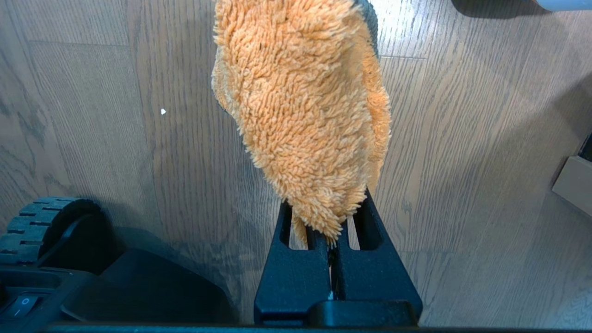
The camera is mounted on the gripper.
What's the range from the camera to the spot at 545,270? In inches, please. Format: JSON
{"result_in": 19.8}
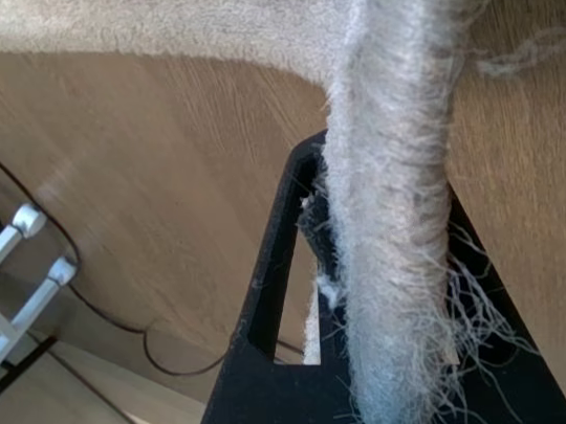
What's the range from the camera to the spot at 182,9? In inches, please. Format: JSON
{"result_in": 20.1}
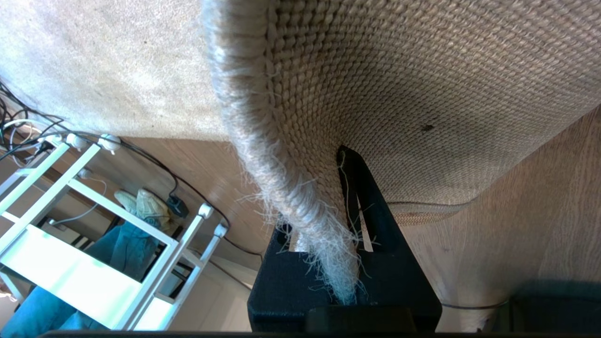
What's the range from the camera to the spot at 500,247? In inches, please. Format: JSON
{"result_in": 19.5}
